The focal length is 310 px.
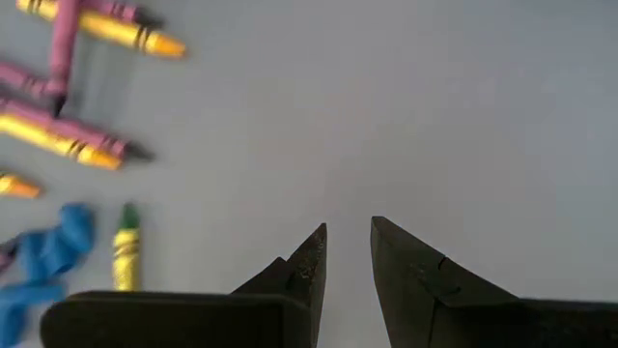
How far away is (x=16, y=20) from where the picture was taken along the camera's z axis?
0.551 ft

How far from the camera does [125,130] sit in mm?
160

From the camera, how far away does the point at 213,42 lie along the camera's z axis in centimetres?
15.9

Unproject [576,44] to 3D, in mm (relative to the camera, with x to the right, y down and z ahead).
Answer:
(124, -62, 145)

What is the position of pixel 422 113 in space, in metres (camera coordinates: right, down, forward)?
(0.053, -0.030, 0.149)

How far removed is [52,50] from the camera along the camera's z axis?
0.159 metres

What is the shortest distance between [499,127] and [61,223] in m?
0.215

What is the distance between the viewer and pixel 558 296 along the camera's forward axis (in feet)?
0.460

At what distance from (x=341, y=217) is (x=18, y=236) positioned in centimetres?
16.6

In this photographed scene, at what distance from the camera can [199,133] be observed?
157 mm

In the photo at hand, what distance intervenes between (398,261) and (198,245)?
0.111 m

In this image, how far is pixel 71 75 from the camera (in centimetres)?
16.4

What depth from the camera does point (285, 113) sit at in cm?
15.4

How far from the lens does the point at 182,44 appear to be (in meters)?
0.160

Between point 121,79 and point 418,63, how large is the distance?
0.151m

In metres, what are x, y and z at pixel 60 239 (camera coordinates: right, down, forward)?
(-0.125, 0.031, 0.154)

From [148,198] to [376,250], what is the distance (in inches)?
4.77

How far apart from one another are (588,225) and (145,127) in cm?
21.7
